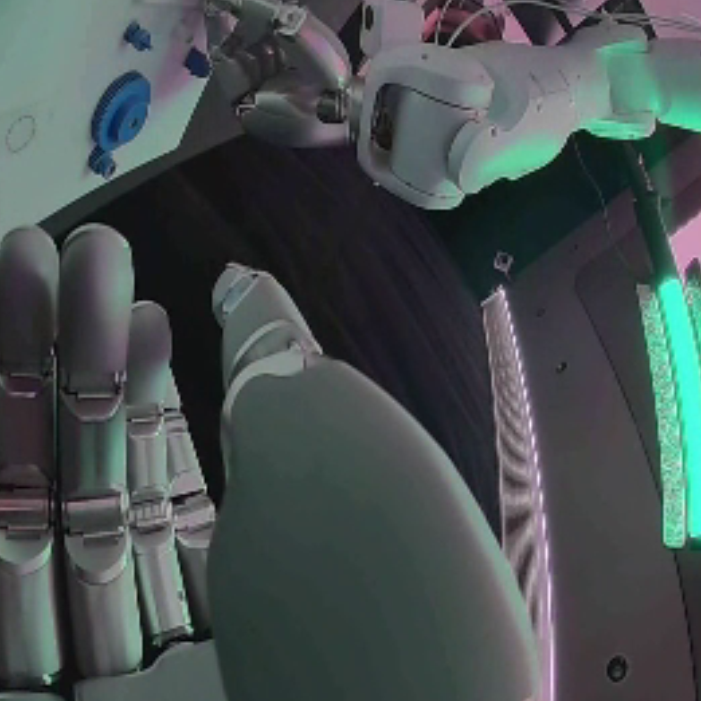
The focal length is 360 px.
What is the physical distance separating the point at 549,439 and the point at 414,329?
895mm

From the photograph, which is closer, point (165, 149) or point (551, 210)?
point (165, 149)

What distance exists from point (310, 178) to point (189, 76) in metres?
1.224

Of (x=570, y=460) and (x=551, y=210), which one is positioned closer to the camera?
(x=570, y=460)

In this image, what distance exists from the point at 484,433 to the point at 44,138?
207.1 centimetres

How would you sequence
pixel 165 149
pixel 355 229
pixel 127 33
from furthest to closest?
pixel 355 229
pixel 165 149
pixel 127 33

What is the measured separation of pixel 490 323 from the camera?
9.780ft

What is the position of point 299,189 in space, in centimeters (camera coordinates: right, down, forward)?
(-17.8, -49.9, 136.2)

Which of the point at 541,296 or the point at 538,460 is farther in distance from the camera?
the point at 541,296

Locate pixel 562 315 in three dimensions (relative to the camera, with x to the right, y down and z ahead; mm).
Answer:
(1471, -230, 2371)

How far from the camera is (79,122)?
0.691ft

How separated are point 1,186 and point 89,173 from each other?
0.353ft

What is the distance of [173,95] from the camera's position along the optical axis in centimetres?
31.9

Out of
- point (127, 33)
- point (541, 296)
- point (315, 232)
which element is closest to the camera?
point (127, 33)

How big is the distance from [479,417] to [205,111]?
73.46 inches

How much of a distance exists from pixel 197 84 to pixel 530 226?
3.211 metres

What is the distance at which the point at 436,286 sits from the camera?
2.314 metres

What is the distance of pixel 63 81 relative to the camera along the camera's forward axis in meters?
0.170

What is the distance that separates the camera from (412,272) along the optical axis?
202.8cm

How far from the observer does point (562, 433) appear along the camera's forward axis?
5.862 ft

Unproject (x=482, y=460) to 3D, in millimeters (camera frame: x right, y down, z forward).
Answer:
(675, 418, 1772)

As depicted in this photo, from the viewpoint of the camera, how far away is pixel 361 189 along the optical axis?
197.0cm

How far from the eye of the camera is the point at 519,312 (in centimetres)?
277.3
